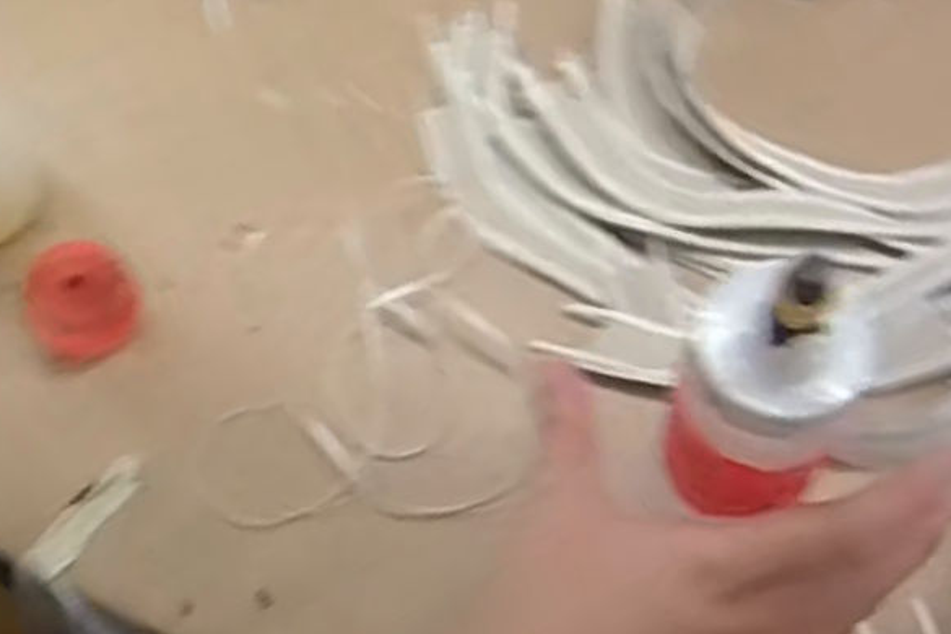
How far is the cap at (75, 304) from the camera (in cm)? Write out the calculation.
Endpoints: (82, 240), (82, 367)
True size ≈ 5.3 cm
Apparent size = 367 - 240 = 127 px
Focal length ≈ 1190 px
Distance from the camera = focal length × true size / apparent size = 1190 × 5.3 / 127 = 49.7 cm
